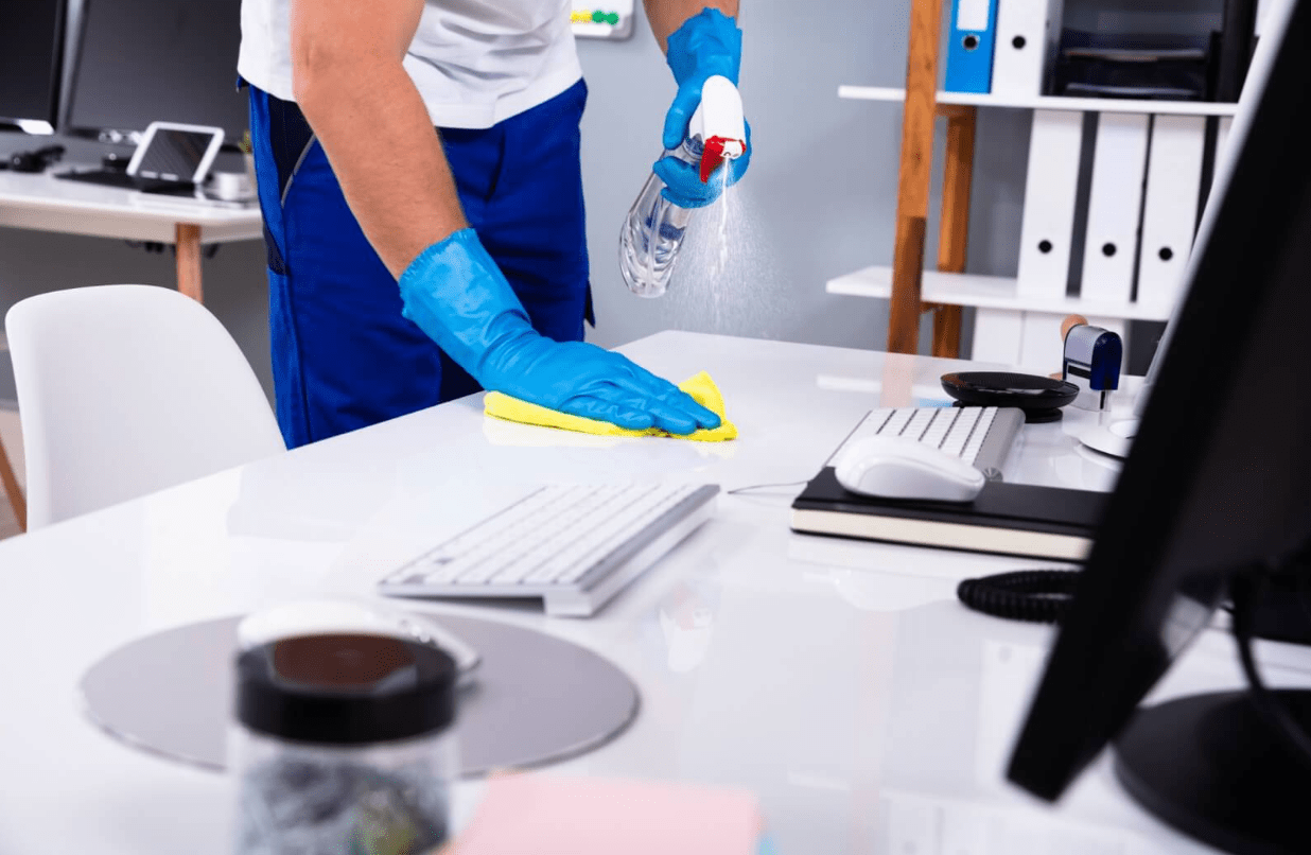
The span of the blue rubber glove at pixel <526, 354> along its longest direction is 28cm.
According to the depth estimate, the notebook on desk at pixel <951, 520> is 133cm from the camera.
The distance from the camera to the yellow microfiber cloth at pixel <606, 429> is 164cm.
